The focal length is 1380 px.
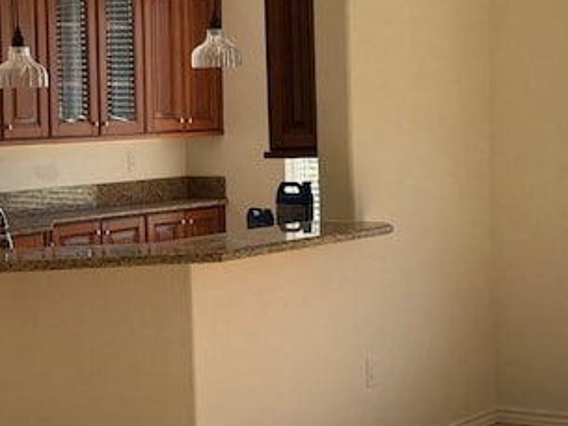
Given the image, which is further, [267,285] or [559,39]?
[559,39]

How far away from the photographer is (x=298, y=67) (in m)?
5.68

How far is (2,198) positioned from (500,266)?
2877 mm

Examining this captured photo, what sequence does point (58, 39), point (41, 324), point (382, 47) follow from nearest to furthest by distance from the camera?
point (41, 324) → point (382, 47) → point (58, 39)

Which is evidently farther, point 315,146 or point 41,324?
point 315,146

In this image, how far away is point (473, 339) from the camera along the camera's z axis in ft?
20.5

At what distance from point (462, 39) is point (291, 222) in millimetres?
1219

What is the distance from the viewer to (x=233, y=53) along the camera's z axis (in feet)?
19.9

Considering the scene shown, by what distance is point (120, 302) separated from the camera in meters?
4.68

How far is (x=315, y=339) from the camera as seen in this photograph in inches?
208

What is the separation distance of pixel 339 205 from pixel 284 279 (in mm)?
511

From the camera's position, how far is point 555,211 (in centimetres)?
619

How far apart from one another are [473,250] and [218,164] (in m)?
2.72

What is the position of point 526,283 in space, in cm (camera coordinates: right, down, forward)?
(111, 33, 631)

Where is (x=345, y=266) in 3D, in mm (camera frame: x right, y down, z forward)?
(240, 211, 5400)

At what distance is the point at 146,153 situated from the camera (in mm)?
8459

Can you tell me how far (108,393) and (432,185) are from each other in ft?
6.17

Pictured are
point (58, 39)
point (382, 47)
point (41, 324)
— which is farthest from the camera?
point (58, 39)

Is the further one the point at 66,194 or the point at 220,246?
the point at 66,194

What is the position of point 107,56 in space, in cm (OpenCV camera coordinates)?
(-99, -88, 781)

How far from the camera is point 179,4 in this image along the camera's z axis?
8.21m

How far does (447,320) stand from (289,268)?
1189 millimetres

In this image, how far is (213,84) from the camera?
8426mm
